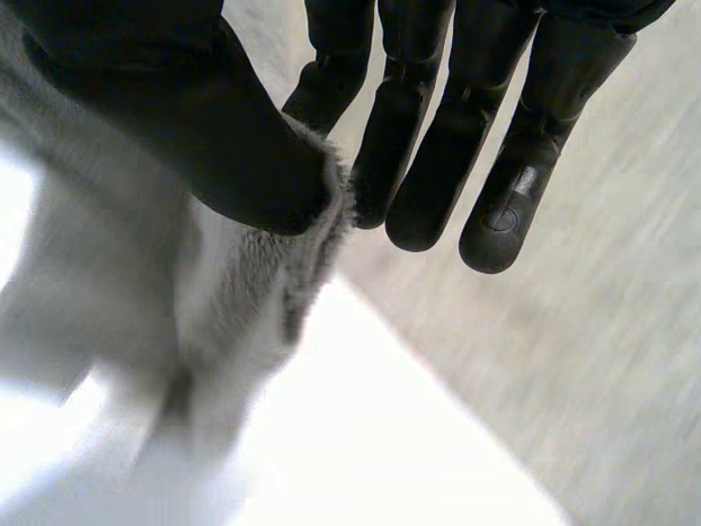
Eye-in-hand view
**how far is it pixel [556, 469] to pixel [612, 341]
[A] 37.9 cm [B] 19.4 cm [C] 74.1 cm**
B

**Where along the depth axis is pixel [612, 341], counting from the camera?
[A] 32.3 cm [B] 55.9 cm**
B

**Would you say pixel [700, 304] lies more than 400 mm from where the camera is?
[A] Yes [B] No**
A

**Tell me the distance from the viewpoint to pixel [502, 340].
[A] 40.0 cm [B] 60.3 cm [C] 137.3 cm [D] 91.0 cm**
B

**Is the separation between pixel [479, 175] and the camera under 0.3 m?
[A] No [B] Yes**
A

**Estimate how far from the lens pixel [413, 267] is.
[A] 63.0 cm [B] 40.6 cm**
A

